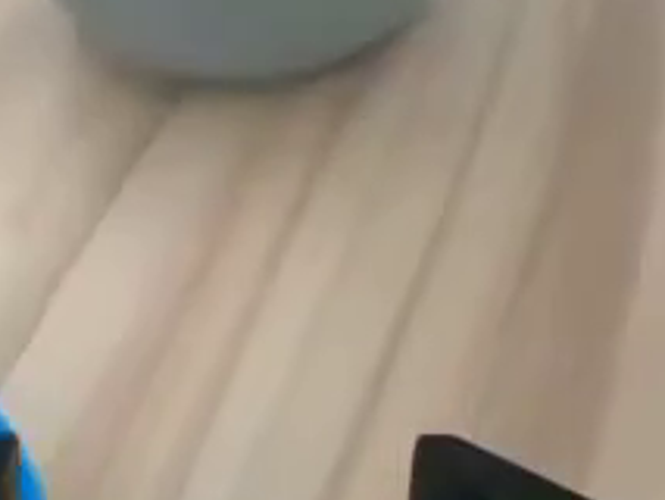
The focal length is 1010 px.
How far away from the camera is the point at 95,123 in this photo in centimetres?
32.8

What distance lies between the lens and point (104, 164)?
0.31m

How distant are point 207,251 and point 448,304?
0.07m

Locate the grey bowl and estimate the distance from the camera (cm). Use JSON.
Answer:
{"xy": [223, 7], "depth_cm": 30.8}

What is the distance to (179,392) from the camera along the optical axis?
0.25 metres

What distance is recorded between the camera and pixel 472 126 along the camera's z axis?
0.33 m

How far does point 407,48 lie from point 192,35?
77 millimetres

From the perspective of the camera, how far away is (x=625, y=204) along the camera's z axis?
30.1 centimetres

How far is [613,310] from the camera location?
27.4 centimetres

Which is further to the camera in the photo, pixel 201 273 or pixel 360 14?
pixel 360 14

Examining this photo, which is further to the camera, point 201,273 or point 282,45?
point 282,45

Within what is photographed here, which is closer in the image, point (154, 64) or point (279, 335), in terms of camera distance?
point (279, 335)

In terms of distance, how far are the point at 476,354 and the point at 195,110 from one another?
12.7 cm

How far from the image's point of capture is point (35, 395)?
25.1 cm

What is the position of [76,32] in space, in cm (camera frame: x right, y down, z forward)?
(-9.4, -7.9, 36.4)

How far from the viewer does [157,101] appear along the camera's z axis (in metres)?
0.34

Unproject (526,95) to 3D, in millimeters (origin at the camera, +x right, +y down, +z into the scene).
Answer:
(57, -47, 335)

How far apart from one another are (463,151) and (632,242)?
0.181 ft
